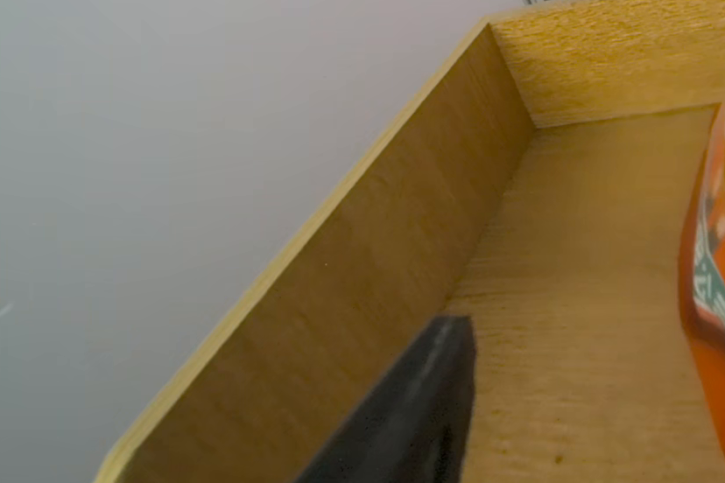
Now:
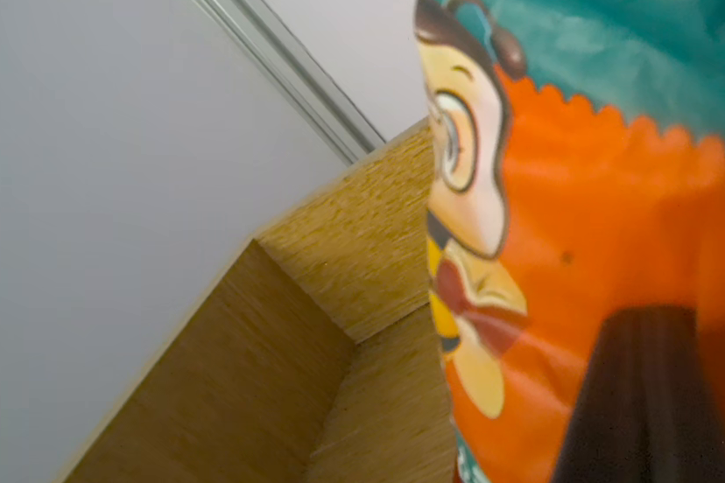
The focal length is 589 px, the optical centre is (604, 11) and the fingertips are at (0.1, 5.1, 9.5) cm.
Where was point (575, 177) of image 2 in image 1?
out of view
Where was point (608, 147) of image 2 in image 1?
out of view
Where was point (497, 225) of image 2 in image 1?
out of view
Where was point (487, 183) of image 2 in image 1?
out of view
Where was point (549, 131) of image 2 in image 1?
out of view
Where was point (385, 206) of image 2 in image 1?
[595, 36]
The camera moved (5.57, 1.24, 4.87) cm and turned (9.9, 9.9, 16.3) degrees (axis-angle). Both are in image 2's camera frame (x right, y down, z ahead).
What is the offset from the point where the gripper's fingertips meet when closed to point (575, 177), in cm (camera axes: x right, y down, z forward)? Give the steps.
In image 1: out of view, so can't triangulate
Depth by eye ≈ 7.8 cm
Right of the camera = (x − centre x) × depth ÷ focal length = (575 − 604) × 7.8 ÷ 589 = -0.4 cm
Down from the camera = (y − centre y) × depth ÷ focal length = (177 − 11) × 7.8 ÷ 589 = 2.2 cm
Offset = (right, down, depth) − fingertips = (-0.4, 2.2, 7.8) − (0.1, 5.1, 9.5) = (-0.5, -2.9, -1.7) cm
Between the fingers? no
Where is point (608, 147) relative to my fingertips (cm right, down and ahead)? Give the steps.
In image 1: out of view, so can't triangulate
Depth by eye ≈ 7.6 cm
Right of the camera ≈ 0.1 cm
Down from the camera ≈ 1.6 cm
Offset = (right, down, depth) − fingertips = (0.1, 1.6, 7.6) − (0.1, 5.1, 9.5) = (0.0, -3.5, -1.9) cm
Between the fingers? no
